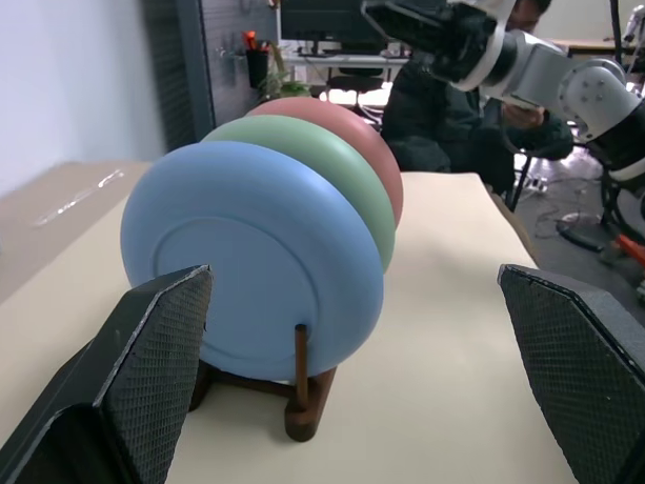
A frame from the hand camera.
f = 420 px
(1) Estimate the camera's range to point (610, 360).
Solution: Roughly 2.5 inches.
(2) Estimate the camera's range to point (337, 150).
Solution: Roughly 11.1 inches.
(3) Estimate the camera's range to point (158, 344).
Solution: Roughly 2.8 inches.
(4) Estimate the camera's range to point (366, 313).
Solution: Roughly 9.9 inches.
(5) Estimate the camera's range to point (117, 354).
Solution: Roughly 2.4 inches.
